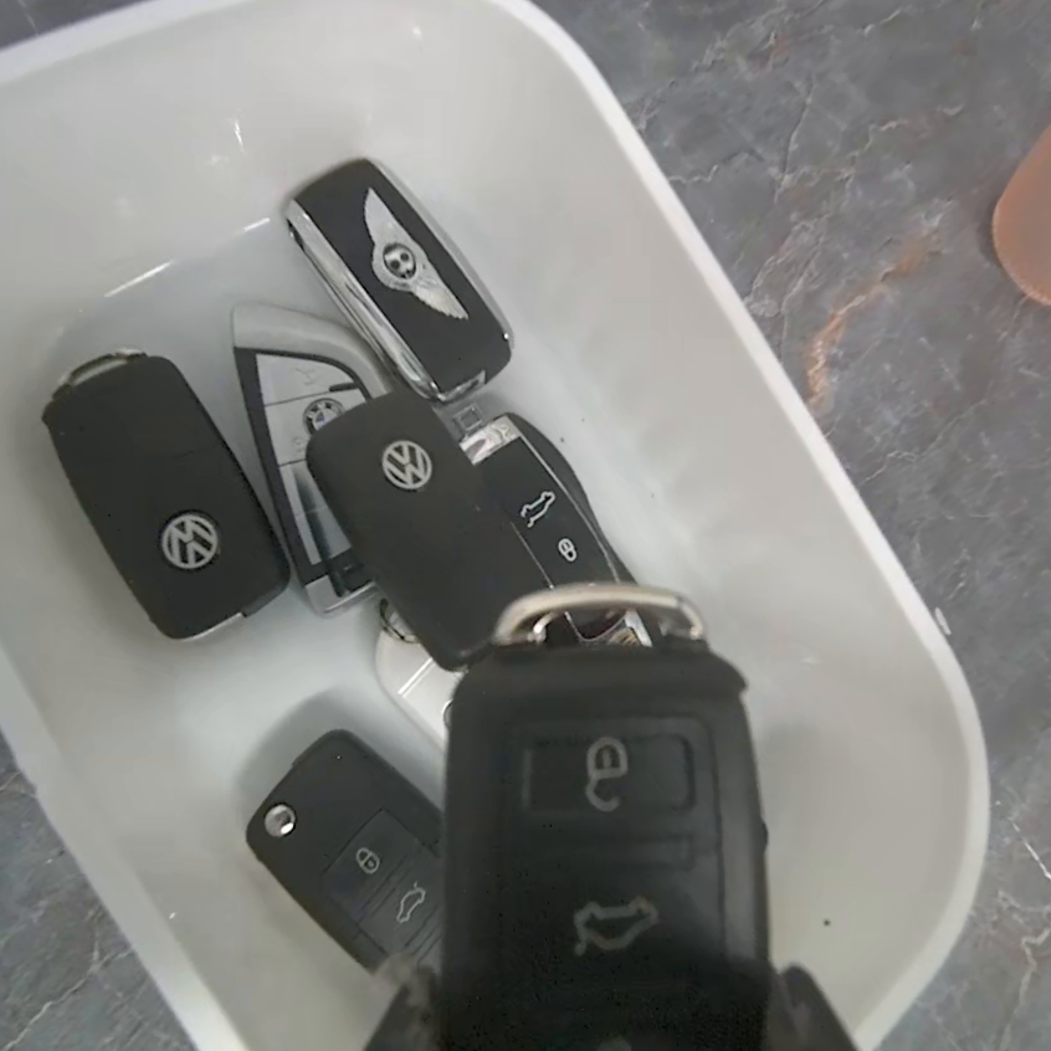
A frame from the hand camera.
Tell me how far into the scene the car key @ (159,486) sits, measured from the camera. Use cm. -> 19.5 cm
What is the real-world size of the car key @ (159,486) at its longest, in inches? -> 2.6 in
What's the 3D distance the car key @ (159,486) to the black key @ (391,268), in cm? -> 7.7 cm
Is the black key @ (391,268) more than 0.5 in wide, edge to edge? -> Yes
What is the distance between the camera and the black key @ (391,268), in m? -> 0.220 m
